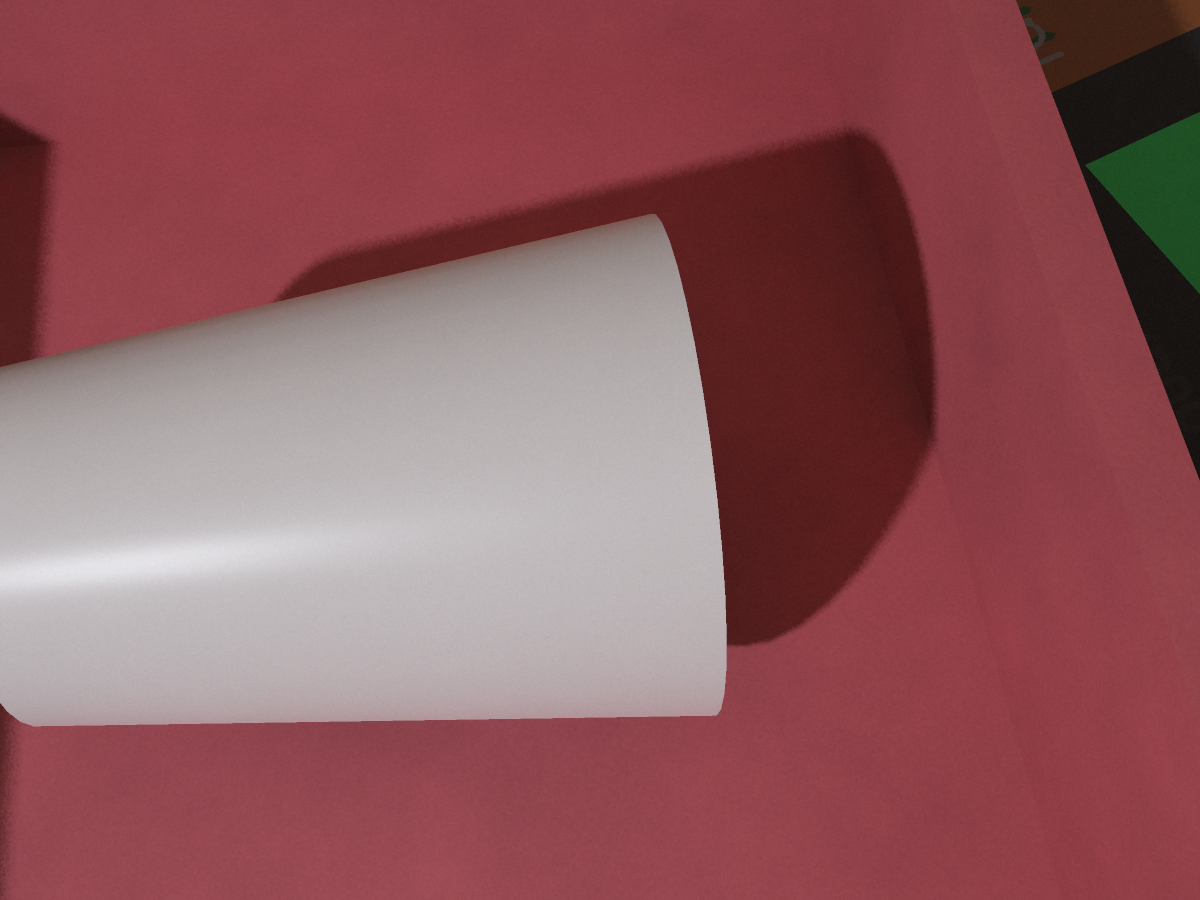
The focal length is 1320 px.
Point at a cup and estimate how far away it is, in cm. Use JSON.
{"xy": [374, 504], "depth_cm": 18.8}
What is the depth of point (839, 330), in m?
0.290
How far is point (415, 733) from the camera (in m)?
0.250
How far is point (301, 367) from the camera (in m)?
0.195
